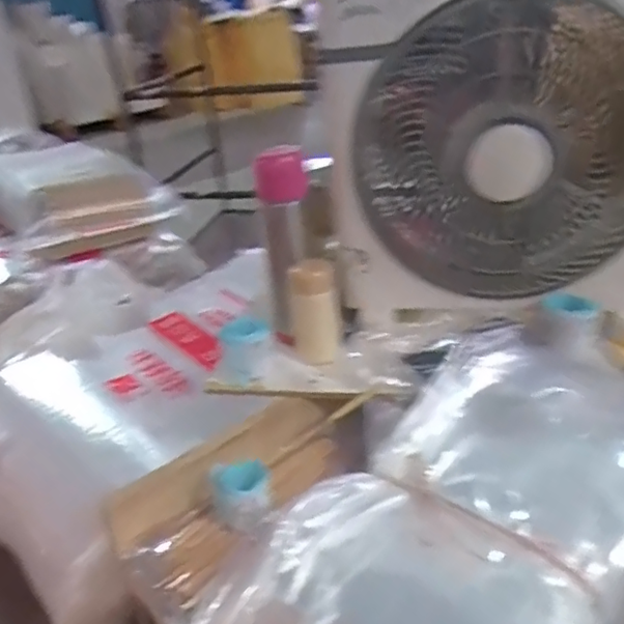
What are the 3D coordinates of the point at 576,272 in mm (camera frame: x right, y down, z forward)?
(305, -46, 701)

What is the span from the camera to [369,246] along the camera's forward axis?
2.509 ft

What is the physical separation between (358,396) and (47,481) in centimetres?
47.9

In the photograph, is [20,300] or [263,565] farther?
[20,300]

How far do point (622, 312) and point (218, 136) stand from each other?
1.928 m

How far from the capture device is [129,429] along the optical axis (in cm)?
81.8

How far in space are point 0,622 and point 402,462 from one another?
95.4cm

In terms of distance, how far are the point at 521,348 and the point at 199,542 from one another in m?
0.385

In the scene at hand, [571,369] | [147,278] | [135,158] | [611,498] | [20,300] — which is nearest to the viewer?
[611,498]

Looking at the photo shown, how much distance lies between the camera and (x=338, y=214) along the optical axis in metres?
0.758

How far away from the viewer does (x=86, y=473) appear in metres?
0.813

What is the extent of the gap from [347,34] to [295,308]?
1.003ft

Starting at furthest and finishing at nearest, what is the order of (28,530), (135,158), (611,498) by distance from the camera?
(135,158) → (28,530) → (611,498)

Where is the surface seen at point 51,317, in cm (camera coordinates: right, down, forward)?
(-44.7, 1.0, 104.3)

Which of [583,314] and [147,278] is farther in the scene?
[147,278]

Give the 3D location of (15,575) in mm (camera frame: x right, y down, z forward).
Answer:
(-548, 487, 1121)

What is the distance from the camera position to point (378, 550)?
46.9 cm

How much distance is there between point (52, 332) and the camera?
3.451ft

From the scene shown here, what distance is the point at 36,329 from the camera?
103.2 cm

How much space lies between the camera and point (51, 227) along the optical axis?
1.196 metres

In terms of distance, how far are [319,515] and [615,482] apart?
0.797 ft

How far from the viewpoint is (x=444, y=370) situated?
24.48 inches

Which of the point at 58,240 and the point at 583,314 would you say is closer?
the point at 583,314
